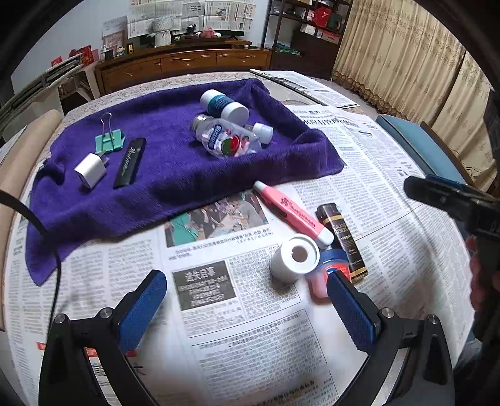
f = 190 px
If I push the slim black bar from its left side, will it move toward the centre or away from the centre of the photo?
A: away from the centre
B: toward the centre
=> B
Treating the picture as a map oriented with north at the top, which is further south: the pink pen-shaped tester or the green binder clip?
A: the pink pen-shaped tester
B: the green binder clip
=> A
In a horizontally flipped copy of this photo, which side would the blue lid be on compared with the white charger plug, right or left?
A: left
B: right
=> A
